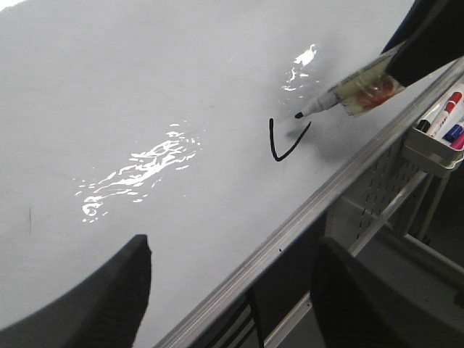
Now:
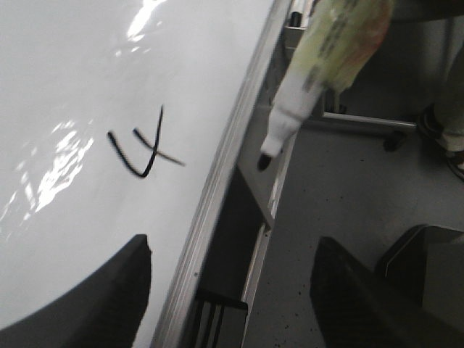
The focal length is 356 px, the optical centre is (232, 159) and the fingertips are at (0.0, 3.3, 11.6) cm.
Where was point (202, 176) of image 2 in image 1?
[315, 186]
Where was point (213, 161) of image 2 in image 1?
[327, 181]
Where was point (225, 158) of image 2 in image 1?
[337, 184]
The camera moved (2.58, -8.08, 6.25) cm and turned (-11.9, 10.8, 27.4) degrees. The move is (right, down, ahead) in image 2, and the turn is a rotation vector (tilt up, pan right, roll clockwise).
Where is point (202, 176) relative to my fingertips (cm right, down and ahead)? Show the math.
Same point in image 1: (315, 186)
Lens distortion: small
With the camera's turn undone = (315, 186) rotated by (11.9, -10.8, -27.4) degrees = (235, 89)
Disparity in y = 89 − 176 = -87 px
Pixels from centre = 89 − 159 = -70 px
Depth = (focal length × move down − pixels from centre × move ahead) ÷ disparity = (356 × (-8.08) − (-70) × 6.25) ÷ (-87) = (-2876.48 − (-437.5)) ÷ (-87) = -2438.98 ÷ (-87) = 28.0 cm
Right of the camera = (x − centre x) × depth ÷ focal length = (202 − 232) × 28.0 ÷ 356 = -2.4 cm
Down from the camera = (y − centre y) × depth ÷ focal length = (176 − 159) × 28.0 ÷ 356 = 1.3 cm
From the fingertips = (right, down, depth) − fingertips = (-2.4, 1.3, 28.0) − (0.0, 3.3, 11.6) = (-2.4, -2.0, 16.4) cm
Would the fingertips close on that exact spot? no
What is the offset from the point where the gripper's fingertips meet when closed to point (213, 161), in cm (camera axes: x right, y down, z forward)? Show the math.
Same point in image 1: (327, 181)
Lens distortion: small
With the camera's turn undone = (327, 181) rotated by (11.9, -10.8, -27.4) degrees = (243, 79)
Disparity in y = 79 − 161 = -82 px
Pixels from centre = 79 − 159 = -80 px
Depth = (focal length × move down − pixels from centre × move ahead) ÷ disparity = (356 × (-8.08) − (-80) × 6.25) ÷ (-82) = (-2876.48 − (-500)) ÷ (-82) = -2376.48 ÷ (-82) = 29.0 cm
Right of the camera = (x − centre x) × depth ÷ focal length = (213 − 232) × 29.0 ÷ 356 = -1.5 cm
Down from the camera = (y − centre y) × depth ÷ focal length = (161 − 159) × 29.0 ÷ 356 = 0.2 cm
From the fingertips = (right, down, depth) − fingertips = (-1.5, 0.2, 29.0) − (0.0, 3.3, 11.6) = (-1.5, -3.1, 17.4) cm
Would the fingertips close on that exact spot? no
